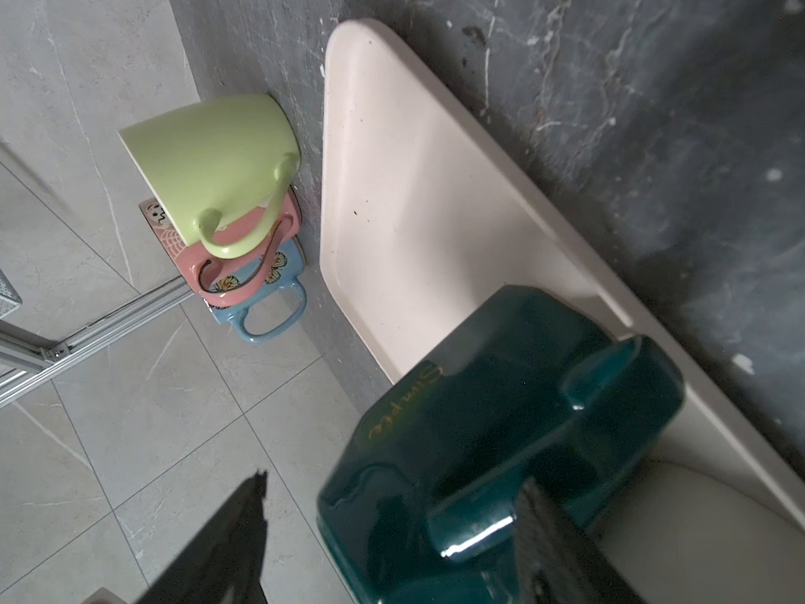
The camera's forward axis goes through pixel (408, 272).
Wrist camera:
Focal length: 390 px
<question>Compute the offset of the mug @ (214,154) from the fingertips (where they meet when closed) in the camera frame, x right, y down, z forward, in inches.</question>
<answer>-4.7, -4.9, 6.5</answer>
